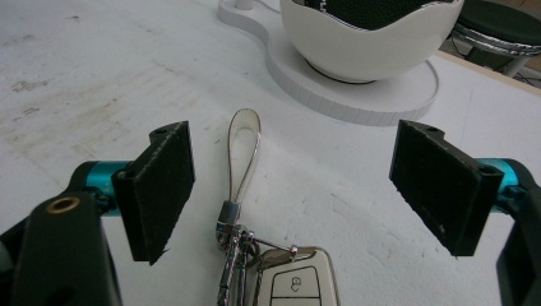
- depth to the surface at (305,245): 14.6 centimeters
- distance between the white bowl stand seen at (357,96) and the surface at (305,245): 13.2 centimeters
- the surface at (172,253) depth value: 13.2 centimeters
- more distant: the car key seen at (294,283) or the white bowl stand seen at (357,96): the white bowl stand
